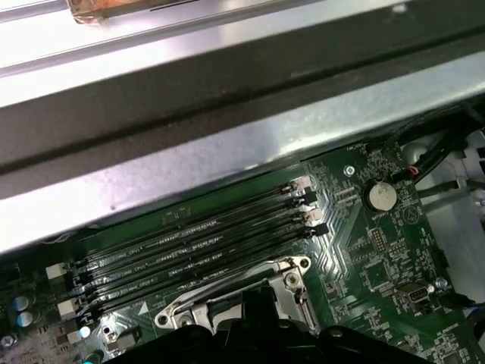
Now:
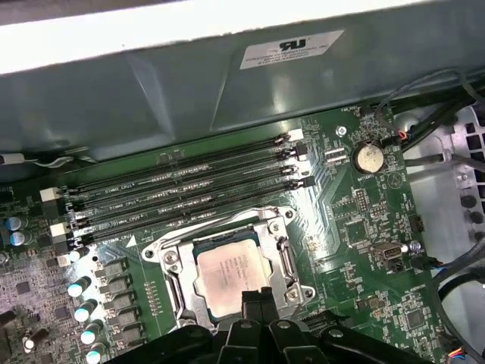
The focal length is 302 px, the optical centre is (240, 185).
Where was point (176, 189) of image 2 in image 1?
[186, 248]
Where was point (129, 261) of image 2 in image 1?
[142, 329]
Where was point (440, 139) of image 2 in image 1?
[452, 165]
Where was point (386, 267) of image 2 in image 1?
[413, 308]
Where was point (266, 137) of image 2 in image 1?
[273, 186]
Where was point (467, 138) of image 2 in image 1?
[481, 162]
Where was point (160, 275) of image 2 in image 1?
hidden
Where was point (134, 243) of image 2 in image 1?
[146, 310]
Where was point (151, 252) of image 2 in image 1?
[164, 318]
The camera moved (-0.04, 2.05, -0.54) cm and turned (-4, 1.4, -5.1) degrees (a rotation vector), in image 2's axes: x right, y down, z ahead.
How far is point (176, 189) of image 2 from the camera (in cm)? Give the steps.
Match in image 1: (186, 248)
Lens distortion: small
Corrected for the turn = (186, 248) rotated by (4, -1.4, 5.1) degrees = (175, 221)
Disparity in y = 221 - 189 = 32 px
Pixels from centre = 221 - 185 = 36 px
Depth = (focal length × move down - pixels from centre × move ahead) / disparity = (302 × 2.05 - 36 × (-0.54)) / 32 = (619.1 - (-19.44)) / 32 = 638.54 / 32 = 20.0 cm
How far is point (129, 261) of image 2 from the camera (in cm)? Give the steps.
Match in image 1: (142, 329)
Lens distortion: small
Corrected for the turn = (142, 329) rotated by (4, -1.4, 5.1) degrees = (125, 296)
Disparity in y = 296 - 261 = 35 px
Pixels from centre = 296 - 185 = 111 px
Depth = (focal length × move down - pixels from centre × move ahead) / disparity = (302 × 2.05 - 111 × (-0.54)) / 35 = (619.1 - (-59.94)) / 35 = 679.04 / 35 = 19.4 cm
